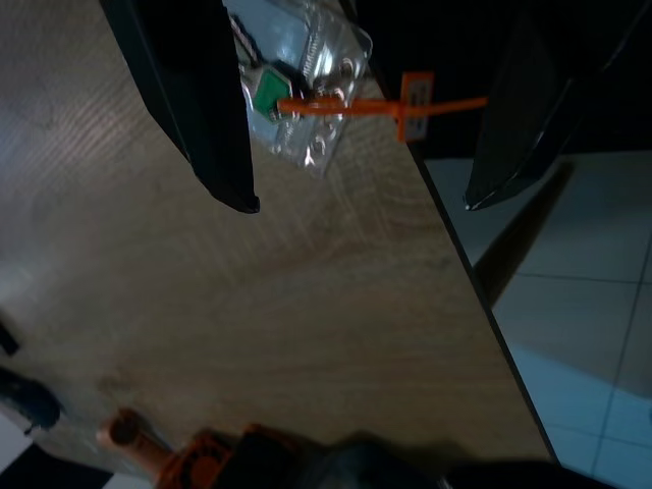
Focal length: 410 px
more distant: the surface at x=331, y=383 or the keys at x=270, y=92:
surface at x=331, y=383
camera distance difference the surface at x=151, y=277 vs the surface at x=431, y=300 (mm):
113
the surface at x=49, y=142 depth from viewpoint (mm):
271
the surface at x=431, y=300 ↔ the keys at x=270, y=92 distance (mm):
123
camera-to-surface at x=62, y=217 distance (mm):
326
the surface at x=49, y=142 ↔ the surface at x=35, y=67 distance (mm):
53
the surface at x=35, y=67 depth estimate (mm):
233
